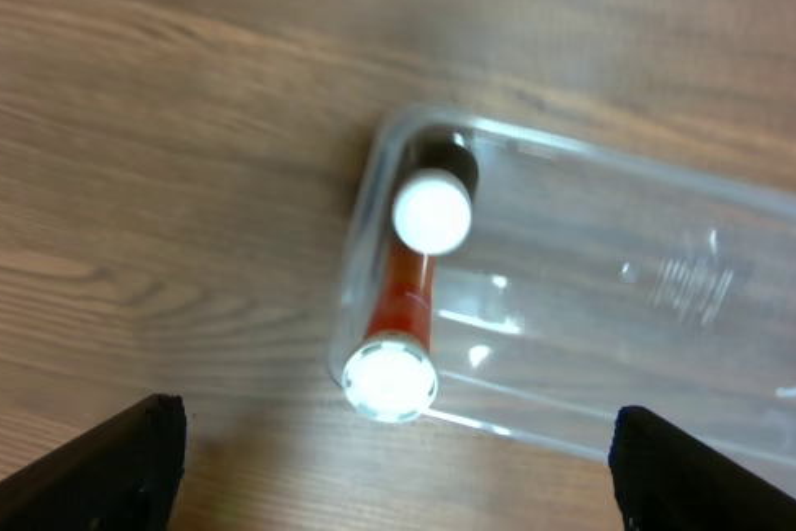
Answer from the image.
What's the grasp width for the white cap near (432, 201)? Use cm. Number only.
2.9

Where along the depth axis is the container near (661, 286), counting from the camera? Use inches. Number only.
12.6

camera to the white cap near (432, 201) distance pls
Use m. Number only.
0.196

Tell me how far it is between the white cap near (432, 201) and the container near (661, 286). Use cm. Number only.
19.6

